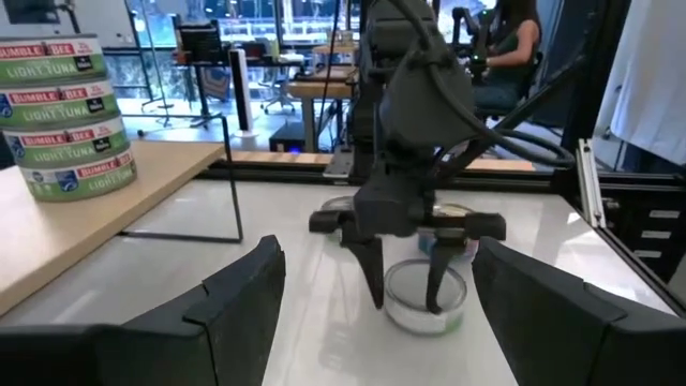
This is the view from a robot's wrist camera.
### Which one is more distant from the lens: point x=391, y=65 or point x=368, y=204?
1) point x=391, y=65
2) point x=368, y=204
1

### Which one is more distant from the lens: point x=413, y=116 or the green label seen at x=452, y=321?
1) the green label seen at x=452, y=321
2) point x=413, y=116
1

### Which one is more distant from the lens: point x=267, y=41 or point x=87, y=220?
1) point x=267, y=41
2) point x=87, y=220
1

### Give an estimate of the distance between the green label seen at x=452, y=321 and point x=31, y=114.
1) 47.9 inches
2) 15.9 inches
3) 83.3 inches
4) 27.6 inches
2

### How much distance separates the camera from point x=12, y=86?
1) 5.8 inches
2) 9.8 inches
2

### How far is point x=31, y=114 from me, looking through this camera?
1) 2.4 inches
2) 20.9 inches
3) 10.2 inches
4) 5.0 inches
3

